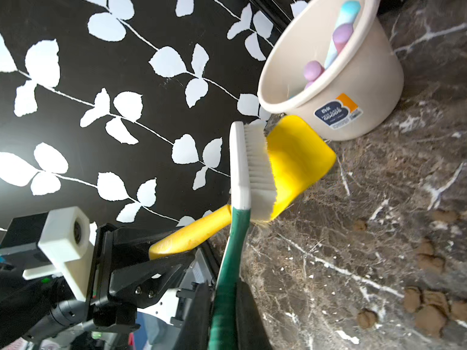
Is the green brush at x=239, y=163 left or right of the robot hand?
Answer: right
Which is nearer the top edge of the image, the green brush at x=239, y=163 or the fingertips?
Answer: the green brush at x=239, y=163
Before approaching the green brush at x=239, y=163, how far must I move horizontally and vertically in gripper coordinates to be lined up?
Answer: 0.012 m to the right, 0.031 m up
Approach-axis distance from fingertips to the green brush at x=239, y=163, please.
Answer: around 0.066 m
